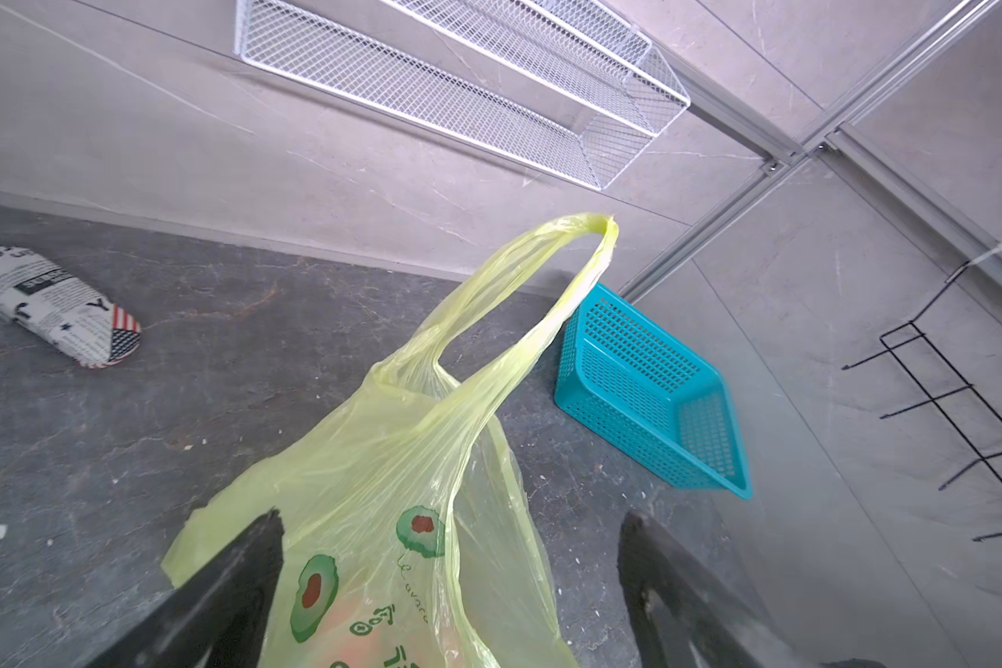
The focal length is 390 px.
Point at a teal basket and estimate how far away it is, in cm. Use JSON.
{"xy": [638, 388], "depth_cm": 80.2}
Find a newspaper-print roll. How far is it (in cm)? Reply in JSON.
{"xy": [25, 287], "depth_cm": 36.7}
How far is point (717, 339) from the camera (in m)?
0.798
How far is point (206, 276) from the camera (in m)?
0.502
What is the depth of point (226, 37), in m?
0.393
